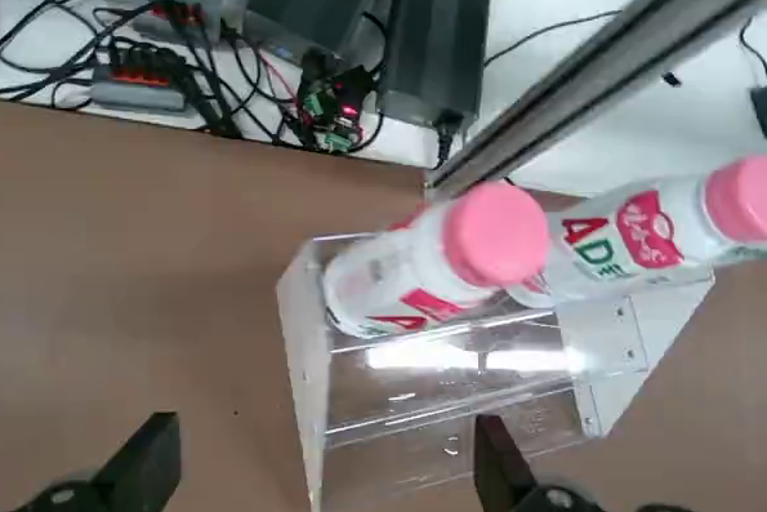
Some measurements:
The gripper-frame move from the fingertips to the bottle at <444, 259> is 47 mm right, 41 mm up and 82 mm forward.
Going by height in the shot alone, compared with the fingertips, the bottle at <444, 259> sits higher.
